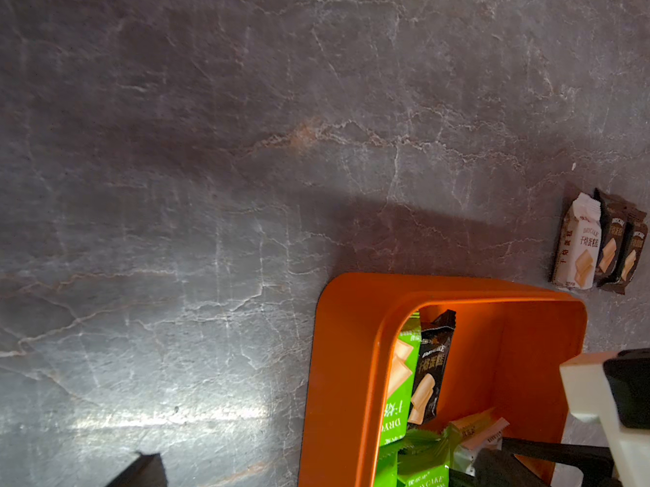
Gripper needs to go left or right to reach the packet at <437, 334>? Right.
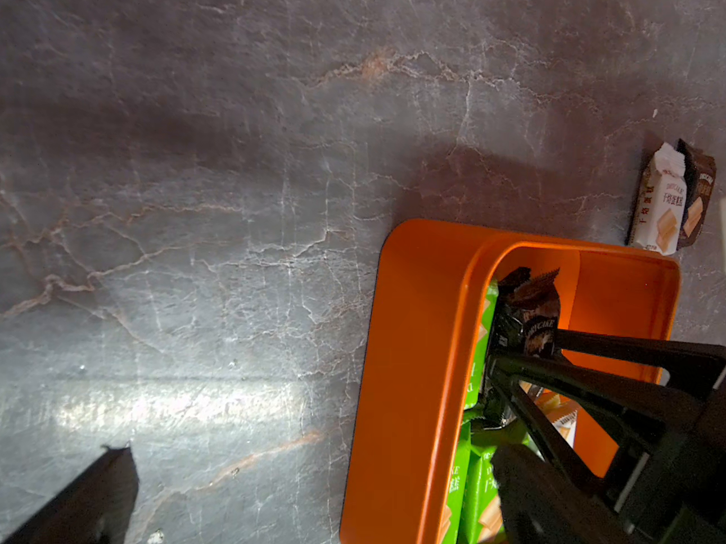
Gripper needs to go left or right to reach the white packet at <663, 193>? Right.
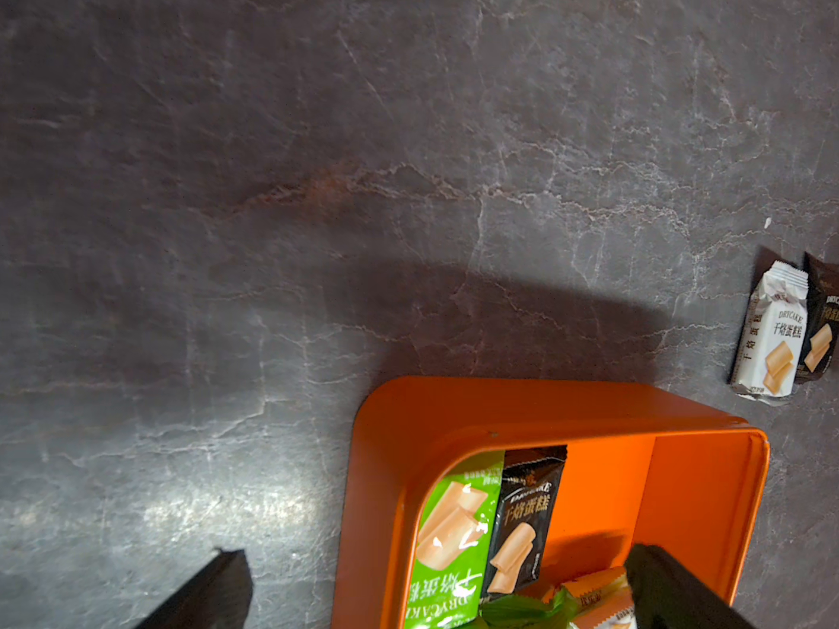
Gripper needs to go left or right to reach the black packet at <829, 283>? Right.
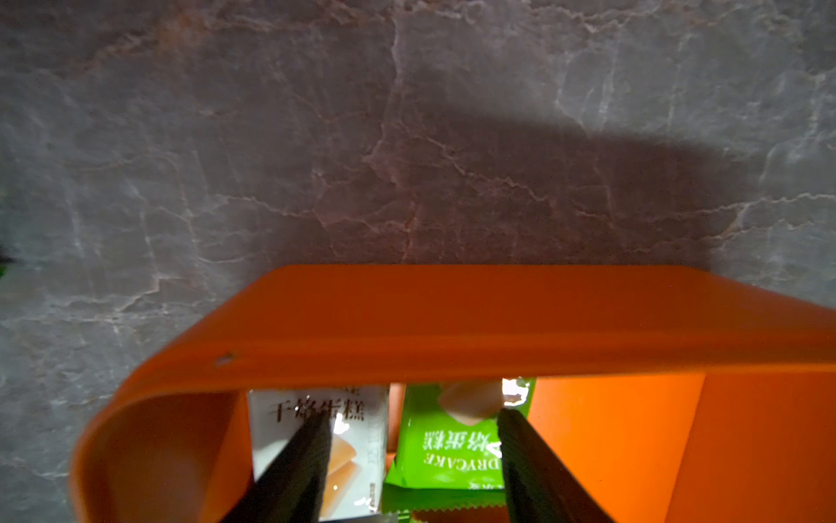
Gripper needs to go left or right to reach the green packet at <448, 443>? Right.
